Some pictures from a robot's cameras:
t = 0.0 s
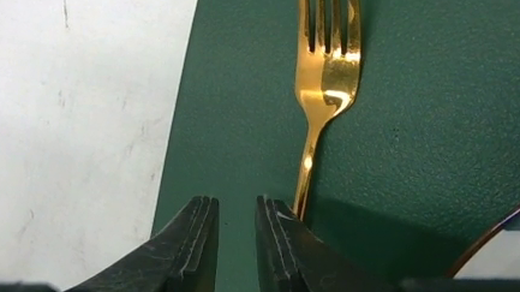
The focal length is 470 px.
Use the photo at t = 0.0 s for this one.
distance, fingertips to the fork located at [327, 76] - 5.4 cm
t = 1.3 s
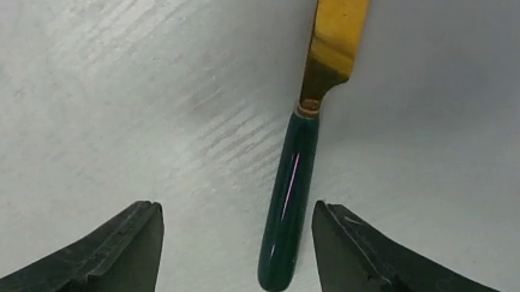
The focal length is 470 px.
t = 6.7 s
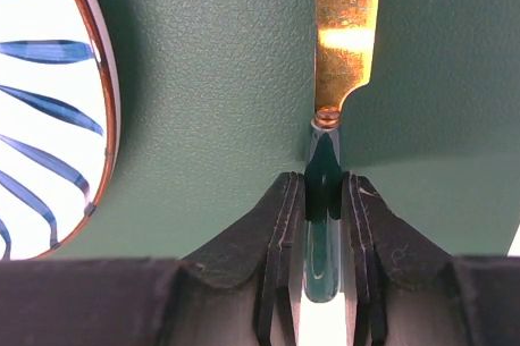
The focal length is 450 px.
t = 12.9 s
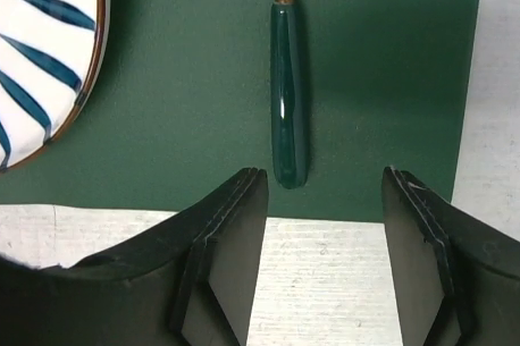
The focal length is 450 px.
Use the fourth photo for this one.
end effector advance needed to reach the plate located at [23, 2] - 6.6 cm
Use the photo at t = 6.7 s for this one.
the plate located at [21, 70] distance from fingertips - 9.8 cm
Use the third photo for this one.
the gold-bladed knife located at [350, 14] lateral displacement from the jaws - right: 1.0 cm
